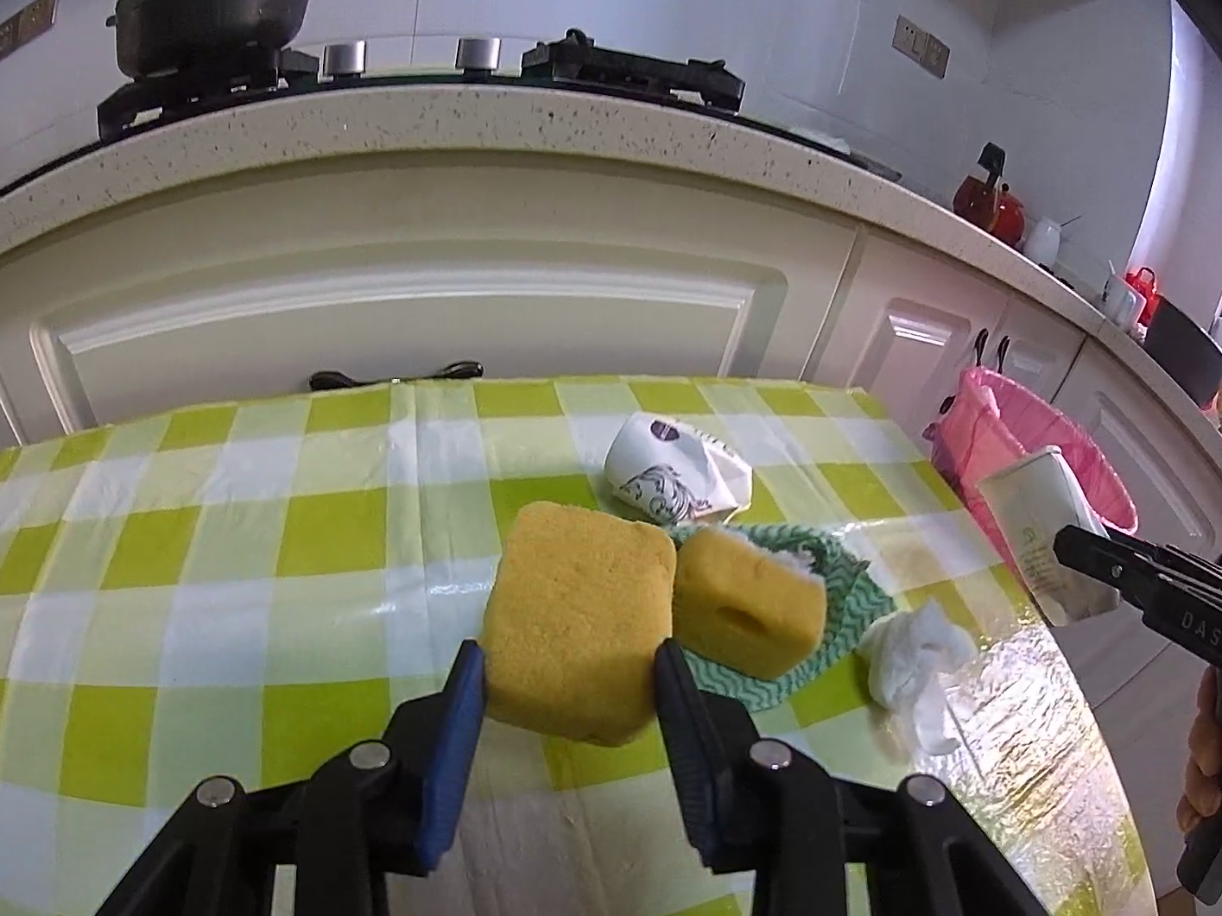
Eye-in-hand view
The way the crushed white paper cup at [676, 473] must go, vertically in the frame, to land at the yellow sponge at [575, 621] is down.
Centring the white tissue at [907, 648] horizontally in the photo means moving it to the left.
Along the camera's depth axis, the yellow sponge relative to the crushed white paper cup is closer.
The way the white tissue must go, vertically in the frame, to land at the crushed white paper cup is up.
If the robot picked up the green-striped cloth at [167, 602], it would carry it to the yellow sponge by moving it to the right in the frame.
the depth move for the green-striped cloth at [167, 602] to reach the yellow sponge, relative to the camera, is closer
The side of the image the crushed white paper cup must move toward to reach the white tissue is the right.
